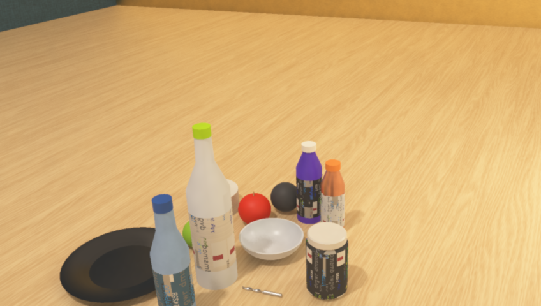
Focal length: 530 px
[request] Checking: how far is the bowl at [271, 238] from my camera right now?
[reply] The depth is 1076 millimetres.
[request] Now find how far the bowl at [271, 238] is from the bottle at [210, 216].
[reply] Estimated: 232 millimetres.
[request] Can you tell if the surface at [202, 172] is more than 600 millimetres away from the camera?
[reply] yes
